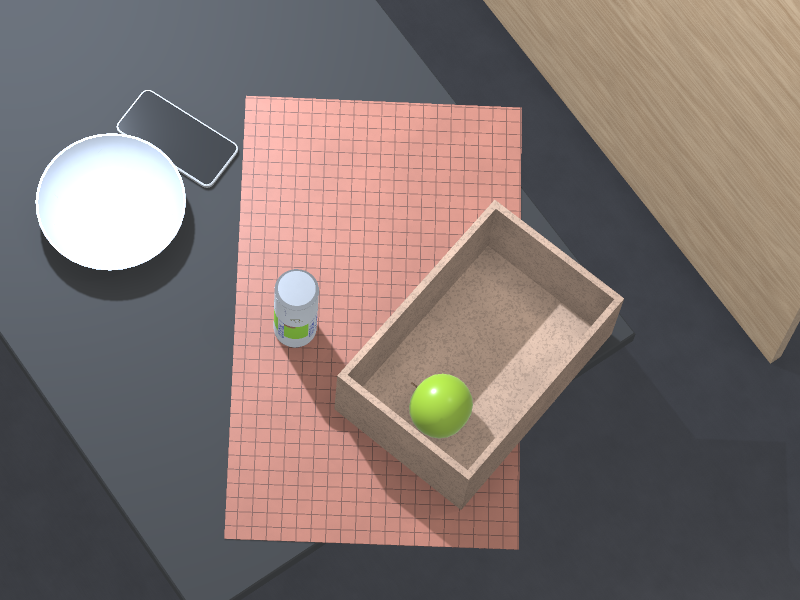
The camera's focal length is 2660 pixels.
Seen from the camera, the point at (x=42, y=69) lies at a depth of 3.41 m.
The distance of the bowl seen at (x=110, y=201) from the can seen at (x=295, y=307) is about 0.33 m.
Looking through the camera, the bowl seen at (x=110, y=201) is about 3.34 m away.
